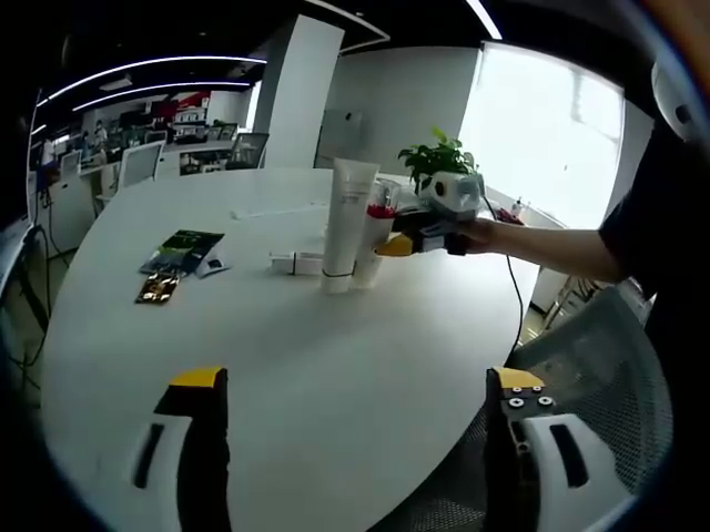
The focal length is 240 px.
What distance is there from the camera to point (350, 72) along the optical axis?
111.82 inches

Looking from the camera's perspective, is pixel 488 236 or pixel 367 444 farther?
pixel 488 236

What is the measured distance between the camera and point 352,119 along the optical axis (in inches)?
115.58

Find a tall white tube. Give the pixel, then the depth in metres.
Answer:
(347, 223), 0.284 metres

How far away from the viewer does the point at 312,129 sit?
8.604 ft

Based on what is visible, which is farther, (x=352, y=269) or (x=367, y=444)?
(x=352, y=269)

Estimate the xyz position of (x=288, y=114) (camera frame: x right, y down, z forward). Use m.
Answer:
(-0.860, -1.844, 2.322)

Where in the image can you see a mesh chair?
[605,366]

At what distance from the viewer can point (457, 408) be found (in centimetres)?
20.7

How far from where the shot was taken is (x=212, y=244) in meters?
0.369

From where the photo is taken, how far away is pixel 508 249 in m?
0.331

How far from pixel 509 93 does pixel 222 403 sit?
2.940 m

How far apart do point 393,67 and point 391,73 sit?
4.78 inches

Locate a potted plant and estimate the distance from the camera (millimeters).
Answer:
[438, 159], 945 millimeters

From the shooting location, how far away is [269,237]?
439 millimetres

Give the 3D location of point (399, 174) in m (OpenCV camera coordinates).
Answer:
(0.514, -1.169, 2.799)

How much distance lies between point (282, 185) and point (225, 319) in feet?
2.132

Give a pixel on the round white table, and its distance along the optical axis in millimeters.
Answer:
[312,344], 253 millimeters

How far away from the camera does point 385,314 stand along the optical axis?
0.323 meters

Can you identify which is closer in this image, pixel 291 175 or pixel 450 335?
pixel 450 335

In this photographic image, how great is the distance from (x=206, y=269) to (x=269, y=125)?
2.718m
